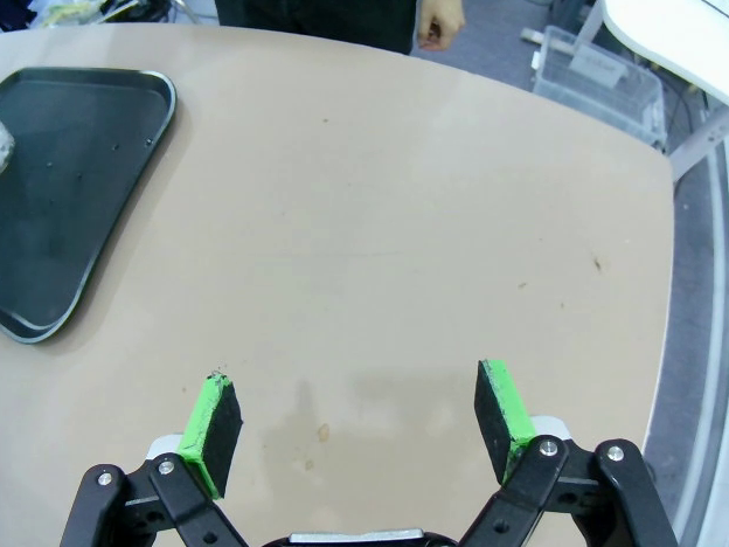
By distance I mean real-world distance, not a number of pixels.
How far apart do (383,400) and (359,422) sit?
2.1 centimetres

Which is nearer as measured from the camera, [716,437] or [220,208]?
[220,208]

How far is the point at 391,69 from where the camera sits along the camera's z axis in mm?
347

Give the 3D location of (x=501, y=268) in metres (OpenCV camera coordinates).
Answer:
(0.098, -0.004, 0.292)

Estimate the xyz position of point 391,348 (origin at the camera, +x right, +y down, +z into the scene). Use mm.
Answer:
(18, 49, 275)

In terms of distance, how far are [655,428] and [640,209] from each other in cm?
119.2

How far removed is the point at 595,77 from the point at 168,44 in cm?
171.2

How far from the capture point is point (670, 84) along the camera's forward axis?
4.945 ft

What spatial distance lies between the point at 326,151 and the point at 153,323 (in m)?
0.184

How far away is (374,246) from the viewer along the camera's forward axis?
296mm

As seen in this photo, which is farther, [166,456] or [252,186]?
[252,186]

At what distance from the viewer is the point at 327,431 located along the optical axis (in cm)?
25.8

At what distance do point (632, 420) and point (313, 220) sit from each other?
281 millimetres

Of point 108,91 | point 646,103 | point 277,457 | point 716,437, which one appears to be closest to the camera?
point 277,457

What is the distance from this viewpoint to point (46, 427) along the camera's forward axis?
25.2 centimetres

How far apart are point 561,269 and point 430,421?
0.147 m

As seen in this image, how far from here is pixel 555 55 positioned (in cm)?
144.7

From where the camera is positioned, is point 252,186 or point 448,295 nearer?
point 448,295

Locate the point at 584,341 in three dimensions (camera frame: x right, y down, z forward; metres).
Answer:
(0.159, 0.049, 0.275)

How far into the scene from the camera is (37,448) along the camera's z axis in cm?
24.7

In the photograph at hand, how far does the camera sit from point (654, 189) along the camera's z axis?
1.039ft

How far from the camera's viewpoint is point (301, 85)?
1.120ft

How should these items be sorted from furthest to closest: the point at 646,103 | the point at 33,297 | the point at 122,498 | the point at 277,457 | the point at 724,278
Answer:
the point at 646,103 > the point at 724,278 > the point at 33,297 > the point at 277,457 > the point at 122,498
